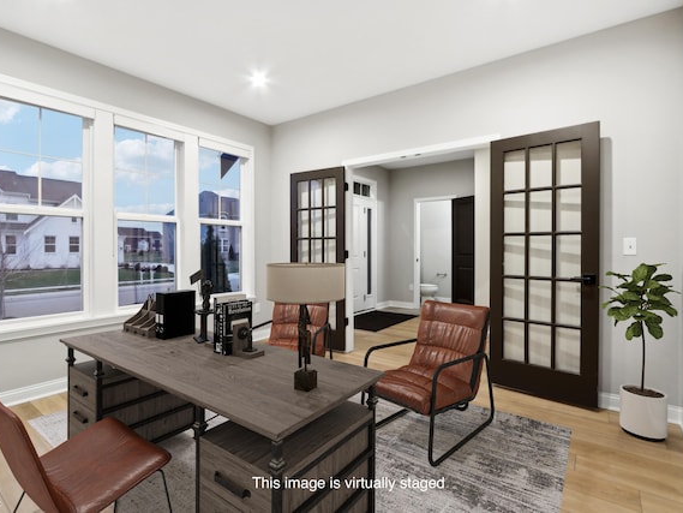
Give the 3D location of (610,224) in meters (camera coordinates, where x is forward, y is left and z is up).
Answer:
(2.83, -2.09, 0.25)

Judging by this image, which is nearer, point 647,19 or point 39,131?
point 647,19

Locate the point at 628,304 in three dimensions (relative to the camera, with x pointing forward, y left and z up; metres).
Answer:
(2.43, -1.92, -0.32)

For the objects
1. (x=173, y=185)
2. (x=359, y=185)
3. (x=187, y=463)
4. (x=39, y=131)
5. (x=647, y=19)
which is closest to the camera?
(x=187, y=463)

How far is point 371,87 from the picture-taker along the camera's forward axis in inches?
154

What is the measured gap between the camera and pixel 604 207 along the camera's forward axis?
2.84 metres

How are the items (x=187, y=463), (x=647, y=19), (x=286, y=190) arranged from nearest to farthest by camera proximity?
(x=187, y=463), (x=647, y=19), (x=286, y=190)

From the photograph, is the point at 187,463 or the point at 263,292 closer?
the point at 187,463

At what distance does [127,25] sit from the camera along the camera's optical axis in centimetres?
289

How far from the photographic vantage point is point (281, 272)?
4.99 ft

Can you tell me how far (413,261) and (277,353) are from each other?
5.68 m

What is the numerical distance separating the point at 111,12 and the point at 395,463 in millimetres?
3649

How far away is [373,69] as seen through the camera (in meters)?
3.53

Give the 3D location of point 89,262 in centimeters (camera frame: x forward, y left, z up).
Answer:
(345, 232, -5)

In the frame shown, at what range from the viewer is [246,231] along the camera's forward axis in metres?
4.89

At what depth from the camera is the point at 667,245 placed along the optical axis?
262 centimetres

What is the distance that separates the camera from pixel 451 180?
6.81 meters

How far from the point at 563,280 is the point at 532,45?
1.98 m

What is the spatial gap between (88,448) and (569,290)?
3.26 meters

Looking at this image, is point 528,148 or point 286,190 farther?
point 286,190

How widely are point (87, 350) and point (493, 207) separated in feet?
10.3

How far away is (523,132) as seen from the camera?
319 centimetres

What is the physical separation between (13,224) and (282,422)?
325 cm
